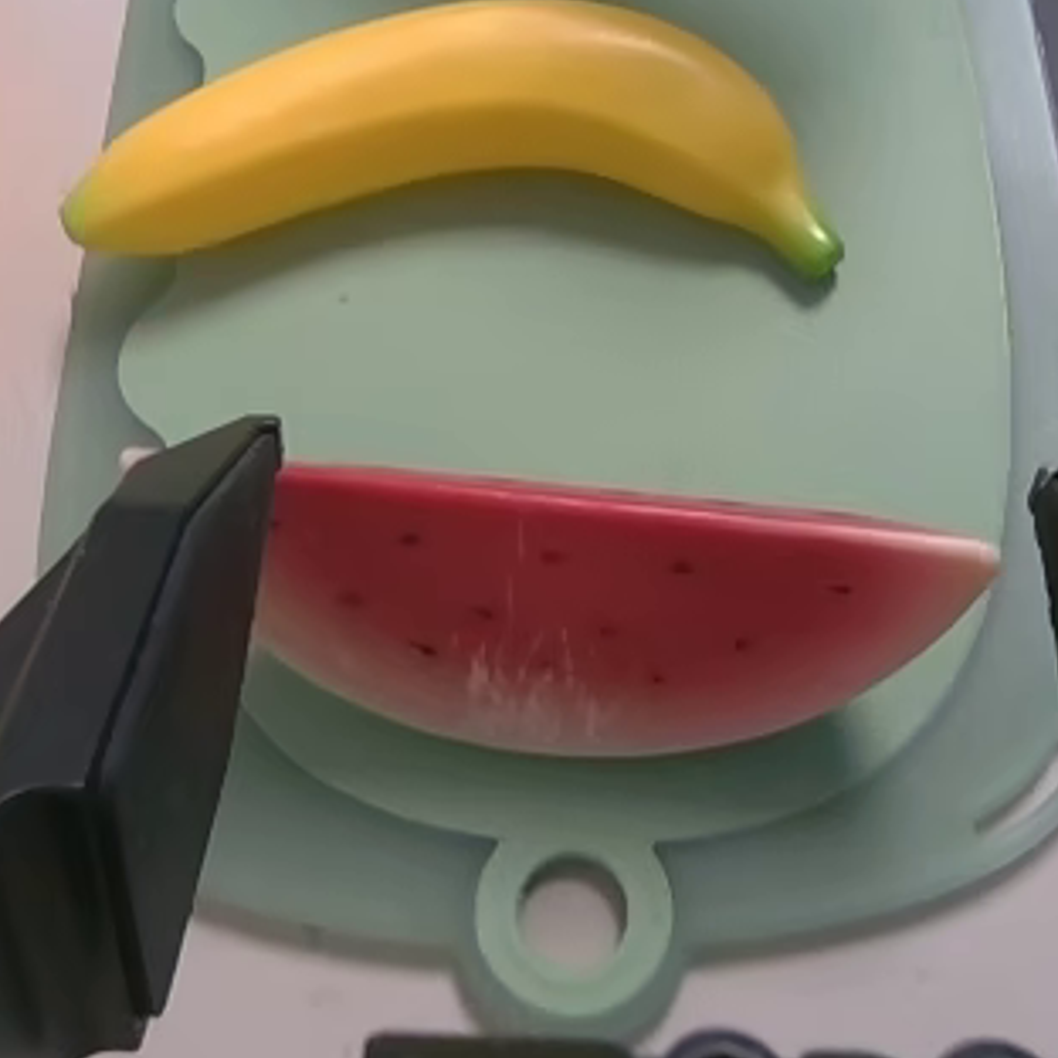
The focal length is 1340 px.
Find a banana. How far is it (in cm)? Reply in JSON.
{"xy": [513, 83], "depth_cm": 26.6}
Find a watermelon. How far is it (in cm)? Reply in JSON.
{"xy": [496, 615], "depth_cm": 19.8}
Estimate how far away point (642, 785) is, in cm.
22.3
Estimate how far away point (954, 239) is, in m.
0.27
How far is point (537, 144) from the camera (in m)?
0.27
